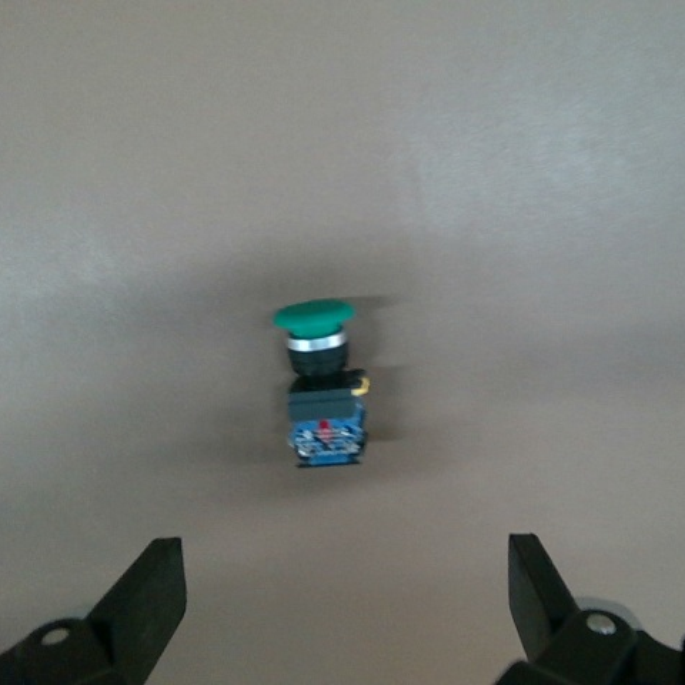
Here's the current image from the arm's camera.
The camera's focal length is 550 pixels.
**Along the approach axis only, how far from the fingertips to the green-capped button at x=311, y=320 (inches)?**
3.6 inches.

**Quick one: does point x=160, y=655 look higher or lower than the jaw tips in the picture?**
Lower.

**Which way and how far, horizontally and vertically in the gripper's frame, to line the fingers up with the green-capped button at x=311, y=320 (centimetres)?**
2.0 centimetres to the left, then 6.1 centimetres up.

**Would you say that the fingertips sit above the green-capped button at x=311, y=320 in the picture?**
No.

